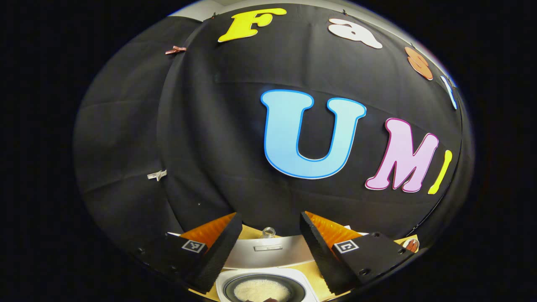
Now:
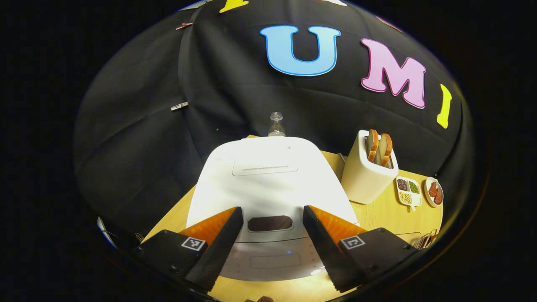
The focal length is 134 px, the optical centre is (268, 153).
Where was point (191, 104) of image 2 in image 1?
[170, 174]
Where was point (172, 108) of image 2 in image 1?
[149, 176]
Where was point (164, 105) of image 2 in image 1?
[141, 171]
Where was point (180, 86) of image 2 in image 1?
[159, 149]
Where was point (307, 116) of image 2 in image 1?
[298, 216]
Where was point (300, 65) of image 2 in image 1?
[303, 164]
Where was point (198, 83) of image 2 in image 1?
[178, 152]
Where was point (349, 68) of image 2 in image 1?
[358, 164]
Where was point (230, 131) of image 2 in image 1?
[212, 212]
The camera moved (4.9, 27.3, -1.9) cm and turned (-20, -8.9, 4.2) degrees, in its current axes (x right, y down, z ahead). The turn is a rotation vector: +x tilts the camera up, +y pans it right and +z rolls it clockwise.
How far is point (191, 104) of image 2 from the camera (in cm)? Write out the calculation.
Match in image 1: (170, 174)
Lens distortion: too large to triangulate
Depth by eye ≈ 64.1 cm
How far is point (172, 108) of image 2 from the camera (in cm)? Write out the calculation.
Match in image 1: (149, 176)
Lens distortion: too large to triangulate
Depth by eye ≈ 56.6 cm
